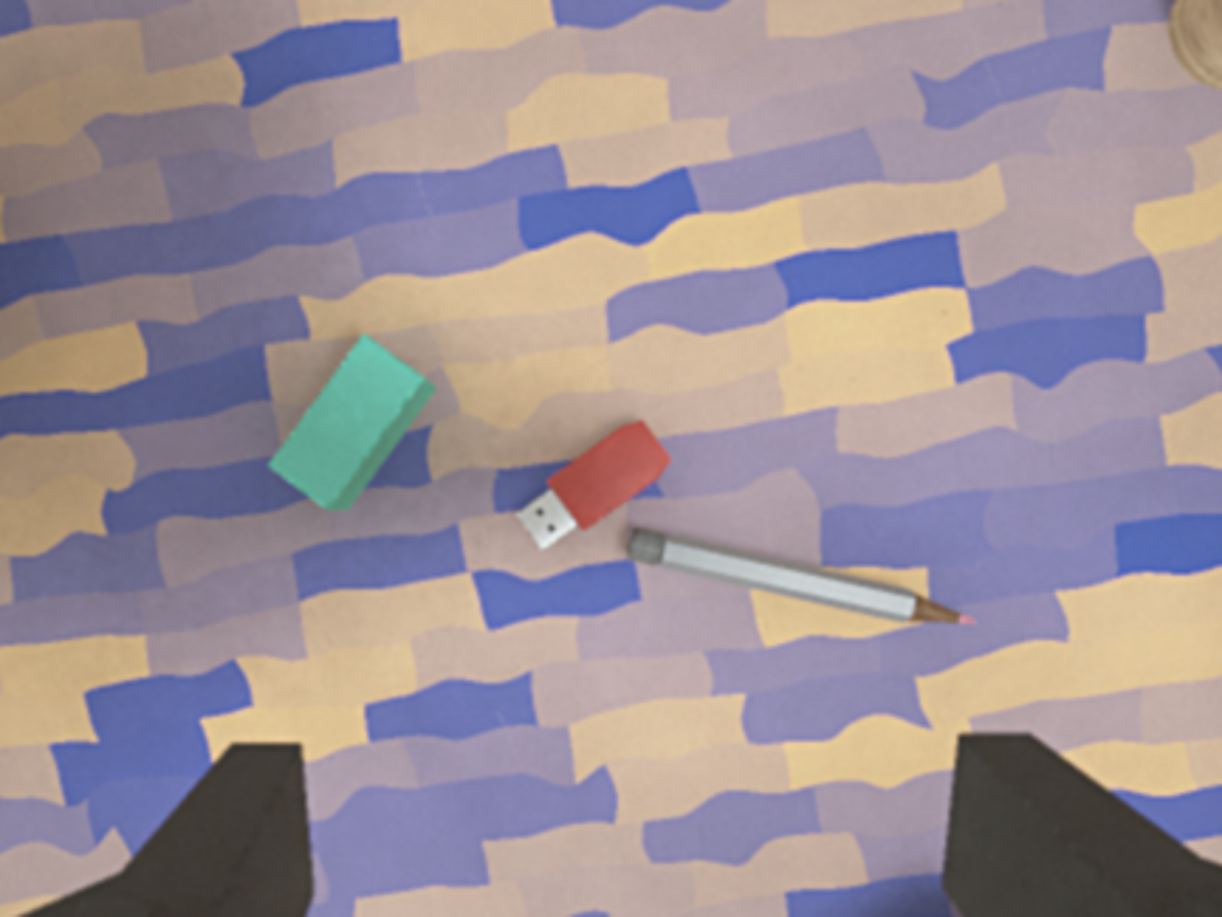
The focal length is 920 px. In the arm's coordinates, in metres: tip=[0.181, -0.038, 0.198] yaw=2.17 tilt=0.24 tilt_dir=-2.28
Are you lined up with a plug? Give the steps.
Plug: at (596, 483)
Going straight down, the gripper lands at: (604, 635)
Offset right in the picture ≈ -0.001 m
Offset up in the picture ≈ 0.042 m
Picture right, in the arm's axes = (cos(yaw), sin(yaw)) = (cos(2.17), sin(2.17)) = (-0.564, 0.826)
Picture up, in the arm's axes = (-sin(yaw), cos(yaw)) = (-0.826, -0.564)
Move = offset right × picture right + offset up × picture up = -0.001 × (-0.564, 0.826) + 0.042 × (-0.826, -0.564) = (-0.034, -0.025) m
New position = tip + move = (0.181, -0.038) + (-0.034, -0.025) = (0.147, -0.063) m
Distance to move = √((-0.034)² + (-0.025)²) = 0.042 m
Lined up (within 0.02 m)? 0.042 ≥ 0.02, so no
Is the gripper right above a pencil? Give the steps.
Pencil: at (785, 579)
Going straight down, the gripper lands at: (604, 635)
Offset right in the picture ≈ 0.048 m
Offset up in the picture ≈ 0.016 m
Picture right, in the arm's axes = (cos(yaw), sin(yaw)) = (cos(2.17), sin(2.17)) = (-0.564, 0.826)
Picture up, in the arm's axes = (-sin(yaw), cos(yaw)) = (-0.826, -0.564)
Move = offset right × picture right + offset up × picture up = 0.048 × (-0.564, 0.826) + 0.016 × (-0.826, -0.564) = (-0.040, 0.031) m
New position = tip + move = (0.181, -0.038) + (-0.040, 0.031) = (0.141, -0.007) m
Distance to move = √((-0.040)² + 0.031²) = 0.051 m
Lined up (within 0.02 m)? 0.051 ≥ 0.02, so no
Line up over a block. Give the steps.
Block: at (354, 424)
Going straight down, the gripper lands at: (604, 635)
Offset right in the picture ≈ -0.063 m
Offset up in the picture ≈ 0.058 m
Picture right, in the arm's axes = (cos(yaw), sin(yaw)) = (cos(2.17), sin(2.17)) = (-0.564, 0.826)
Picture up, in the arm's axes = (-sin(yaw), cos(yaw)) = (-0.826, -0.564)
Move = offset right × picture right + offset up × picture up = -0.063 × (-0.564, 0.826) + 0.058 × (-0.826, -0.564) = (-0.012, -0.085) m
New position = tip + move = (0.181, -0.038) + (-0.012, -0.085) = (0.169, -0.123) m
Distance to move = √((-0.012)² + (-0.085)²) = 0.086 m
Lined up already (within 0.02 m)? 0.086 ≥ 0.02, so no
